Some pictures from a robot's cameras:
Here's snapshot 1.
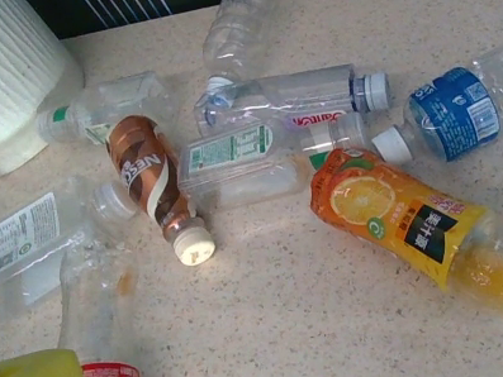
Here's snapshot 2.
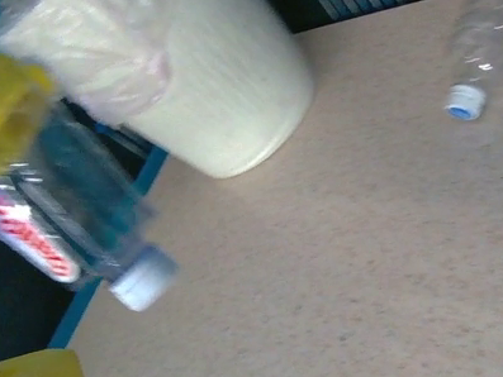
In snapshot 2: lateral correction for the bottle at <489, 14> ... 0.15 metres to the right
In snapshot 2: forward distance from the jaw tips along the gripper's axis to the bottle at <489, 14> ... 0.40 metres
